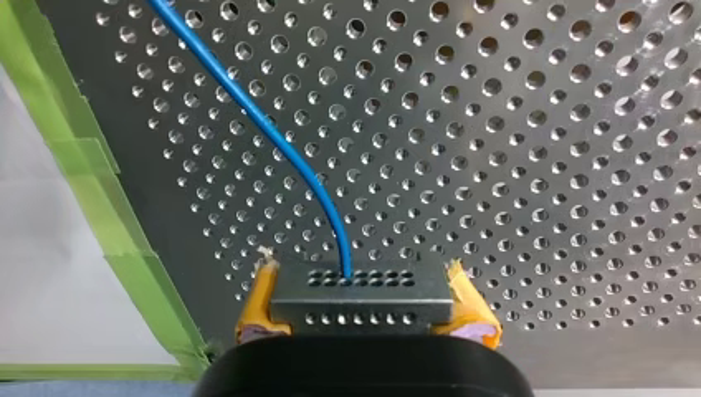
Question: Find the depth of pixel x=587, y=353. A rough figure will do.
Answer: Roughly 34 centimetres

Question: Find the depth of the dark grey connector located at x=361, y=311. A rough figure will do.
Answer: Roughly 12 centimetres

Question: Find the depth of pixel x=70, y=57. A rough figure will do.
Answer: Roughly 28 centimetres

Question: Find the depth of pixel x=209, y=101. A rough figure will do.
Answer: Roughly 28 centimetres

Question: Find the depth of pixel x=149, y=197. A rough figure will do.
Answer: Roughly 33 centimetres

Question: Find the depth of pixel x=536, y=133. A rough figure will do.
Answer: Roughly 26 centimetres

